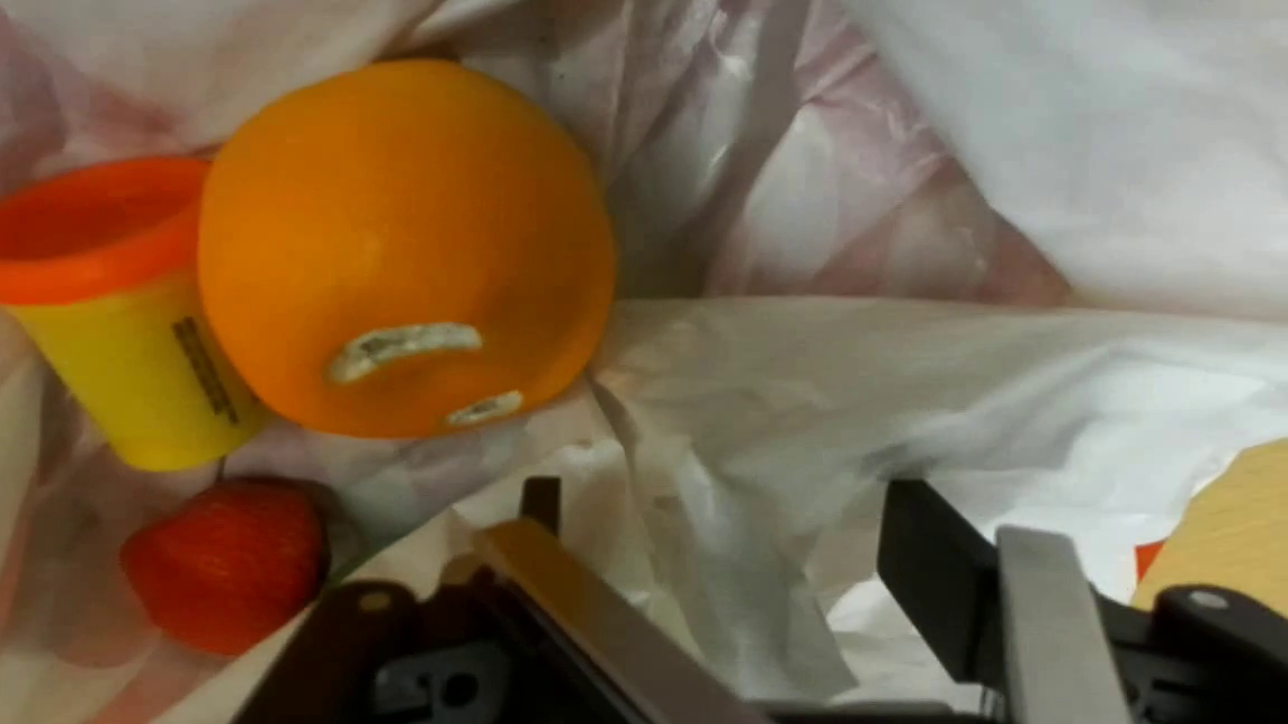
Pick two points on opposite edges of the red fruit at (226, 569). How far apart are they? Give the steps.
Real size ≈ 5.0 cm
Edge pixels: (147, 617), (320, 514)
Size in pixels = sqrt((320 - 147)^2 + (617 - 514)^2) = 201 px
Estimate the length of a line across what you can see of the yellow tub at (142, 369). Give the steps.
Real size ≈ 6.5 cm
Edge pixels: (71, 171), (141, 469)
Size in pixels = sqrt((141 - 71)^2 + (469 - 171)^2) = 306 px
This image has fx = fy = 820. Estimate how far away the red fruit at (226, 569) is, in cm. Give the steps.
Distance from the camera = focal length * real size / size in pixels = 820 * 5.0 / 201 = 20.4 cm
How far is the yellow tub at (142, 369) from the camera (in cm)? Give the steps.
Distance from the camera = focal length * real size / size in pixels = 820 * 6.5 / 306 = 17.4 cm
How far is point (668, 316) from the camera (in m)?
0.174
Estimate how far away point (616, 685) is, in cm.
8.8
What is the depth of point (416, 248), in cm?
12.9
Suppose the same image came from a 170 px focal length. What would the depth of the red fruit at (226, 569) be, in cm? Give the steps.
Distance from the camera = focal length * real size / size in pixels = 170 * 5.0 / 201 = 4.2 cm
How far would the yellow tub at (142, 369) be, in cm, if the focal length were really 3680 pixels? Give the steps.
Distance from the camera = focal length * real size / size in pixels = 3680 * 6.5 / 306 = 78.2 cm
